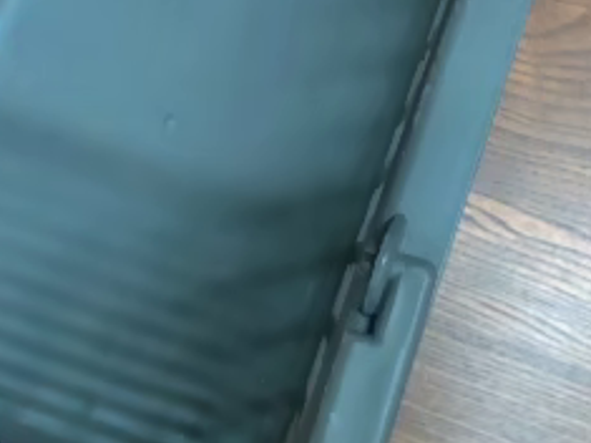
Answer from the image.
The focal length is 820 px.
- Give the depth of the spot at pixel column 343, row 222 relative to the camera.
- About 16.8 in from the camera.
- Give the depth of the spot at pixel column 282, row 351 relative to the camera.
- About 16.7 in from the camera.
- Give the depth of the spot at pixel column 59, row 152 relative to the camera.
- About 17.7 in from the camera.
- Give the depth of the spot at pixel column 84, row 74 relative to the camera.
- About 17.7 in from the camera.
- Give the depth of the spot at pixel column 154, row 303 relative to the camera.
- About 17.1 in from the camera.
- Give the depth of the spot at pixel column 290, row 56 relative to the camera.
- About 17.2 in from the camera.
